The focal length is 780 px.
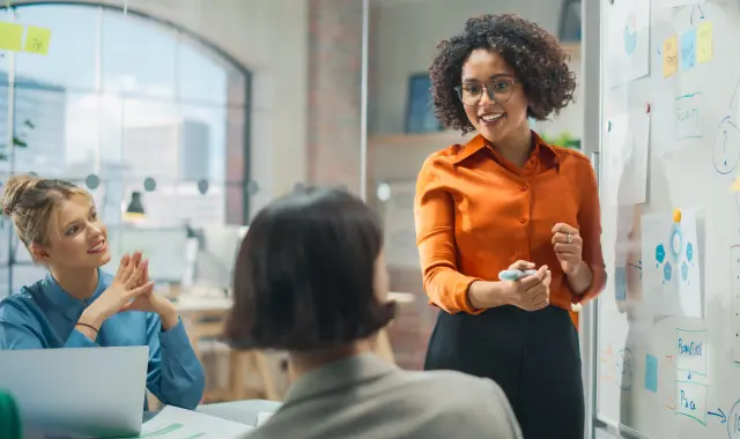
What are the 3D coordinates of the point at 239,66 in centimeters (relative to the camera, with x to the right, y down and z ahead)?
(-29, -34, 174)

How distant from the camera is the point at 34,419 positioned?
1157 mm

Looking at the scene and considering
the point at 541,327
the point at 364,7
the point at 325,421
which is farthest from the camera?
the point at 364,7

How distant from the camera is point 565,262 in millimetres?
1431

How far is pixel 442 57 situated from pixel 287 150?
0.37 meters

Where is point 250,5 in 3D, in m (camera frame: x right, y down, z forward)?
(-0.28, -0.51, 1.84)

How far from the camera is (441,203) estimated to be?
1469mm

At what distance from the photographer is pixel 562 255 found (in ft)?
4.68

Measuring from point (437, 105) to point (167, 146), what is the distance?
72 centimetres

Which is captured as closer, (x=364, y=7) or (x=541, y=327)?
(x=541, y=327)

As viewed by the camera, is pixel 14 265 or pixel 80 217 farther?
pixel 14 265

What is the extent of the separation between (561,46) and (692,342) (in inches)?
24.9

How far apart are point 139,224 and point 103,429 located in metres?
0.71

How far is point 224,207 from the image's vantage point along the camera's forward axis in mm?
1616

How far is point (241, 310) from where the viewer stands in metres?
0.75

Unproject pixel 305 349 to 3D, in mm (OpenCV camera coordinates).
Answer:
(-63, 128, 766)

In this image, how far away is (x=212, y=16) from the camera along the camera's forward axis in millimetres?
1879

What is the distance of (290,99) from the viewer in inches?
63.2

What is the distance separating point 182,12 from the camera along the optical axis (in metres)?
1.88

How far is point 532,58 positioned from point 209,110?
0.75 meters

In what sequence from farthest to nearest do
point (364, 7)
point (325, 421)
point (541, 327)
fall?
point (364, 7) > point (541, 327) > point (325, 421)

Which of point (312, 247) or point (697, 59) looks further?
point (697, 59)

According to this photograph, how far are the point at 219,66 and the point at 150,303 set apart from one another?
60cm
